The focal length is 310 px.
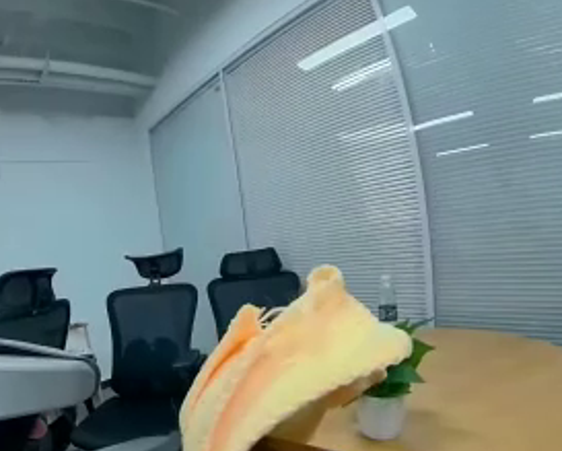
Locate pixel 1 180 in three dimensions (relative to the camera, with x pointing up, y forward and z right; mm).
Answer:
(478, 1960, -2262)

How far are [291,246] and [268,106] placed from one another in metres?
0.857

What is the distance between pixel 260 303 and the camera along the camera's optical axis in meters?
1.701

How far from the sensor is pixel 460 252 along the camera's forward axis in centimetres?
125.5

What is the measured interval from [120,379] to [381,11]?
7.450ft

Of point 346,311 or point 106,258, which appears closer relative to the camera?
point 346,311

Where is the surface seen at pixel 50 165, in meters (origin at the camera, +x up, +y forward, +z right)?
(0.604, 2.282, -1.974)

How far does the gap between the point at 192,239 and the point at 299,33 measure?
1.627 m

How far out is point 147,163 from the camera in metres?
2.927

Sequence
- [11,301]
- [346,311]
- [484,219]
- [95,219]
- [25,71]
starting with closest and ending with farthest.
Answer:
1. [346,311]
2. [11,301]
3. [484,219]
4. [25,71]
5. [95,219]

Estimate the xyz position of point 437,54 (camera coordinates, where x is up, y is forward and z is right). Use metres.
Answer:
(0.744, 1.289, 0.692)

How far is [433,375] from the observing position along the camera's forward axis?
75.6 centimetres

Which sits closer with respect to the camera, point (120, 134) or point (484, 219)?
point (484, 219)

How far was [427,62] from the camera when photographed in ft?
4.333

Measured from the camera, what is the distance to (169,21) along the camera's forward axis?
2.547 meters

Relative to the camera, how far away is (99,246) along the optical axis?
2453mm

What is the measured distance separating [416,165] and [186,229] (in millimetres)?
1785

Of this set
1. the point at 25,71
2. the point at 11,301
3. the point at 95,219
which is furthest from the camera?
the point at 95,219

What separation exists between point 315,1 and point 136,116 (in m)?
2.134

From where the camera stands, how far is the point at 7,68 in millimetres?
1745

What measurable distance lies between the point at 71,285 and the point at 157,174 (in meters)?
1.290

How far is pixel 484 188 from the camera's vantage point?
1.198m
